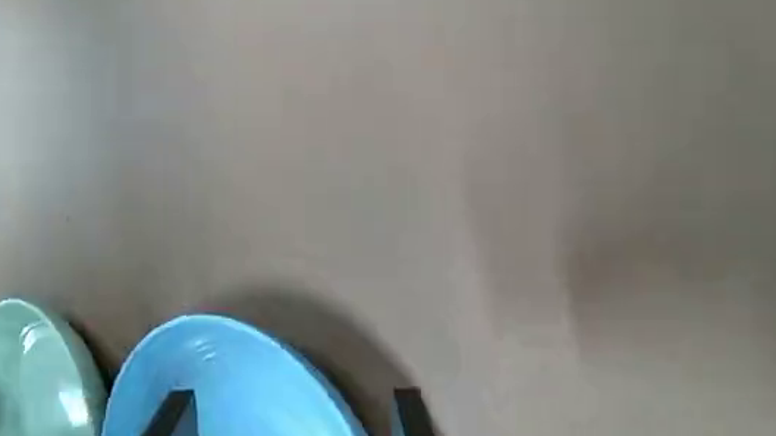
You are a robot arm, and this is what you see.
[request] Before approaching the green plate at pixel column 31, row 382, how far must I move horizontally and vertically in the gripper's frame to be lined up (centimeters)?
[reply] left: 20.0; down: 9.1
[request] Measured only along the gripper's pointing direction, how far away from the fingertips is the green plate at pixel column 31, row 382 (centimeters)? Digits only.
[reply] 22.9
